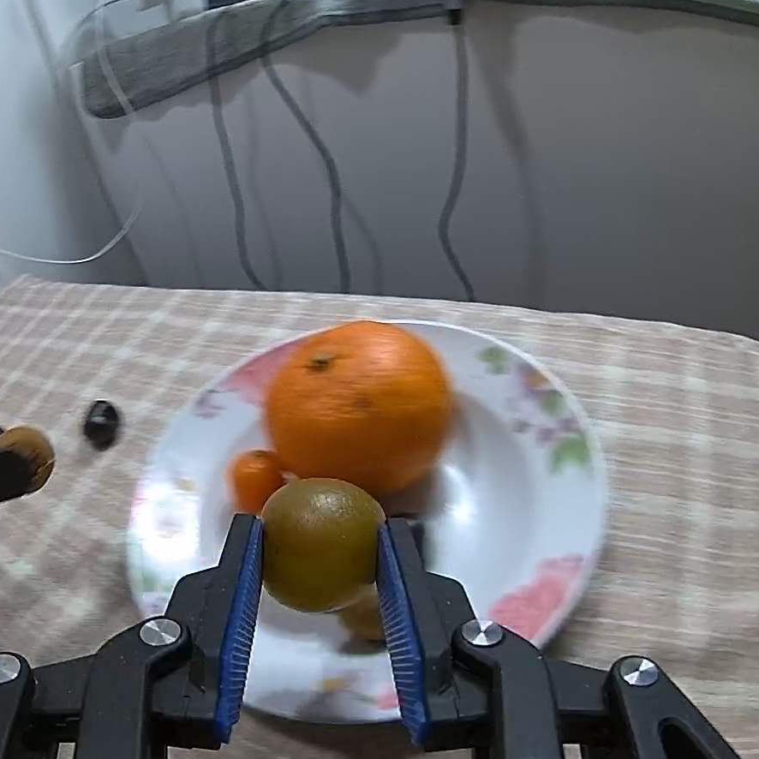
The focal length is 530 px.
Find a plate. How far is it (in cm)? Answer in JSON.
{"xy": [558, 535], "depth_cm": 15.6}
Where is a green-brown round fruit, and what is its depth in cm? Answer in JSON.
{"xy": [323, 544], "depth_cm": 11.1}
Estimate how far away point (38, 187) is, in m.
0.509
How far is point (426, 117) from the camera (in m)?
0.387
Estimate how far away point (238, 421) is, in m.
0.235
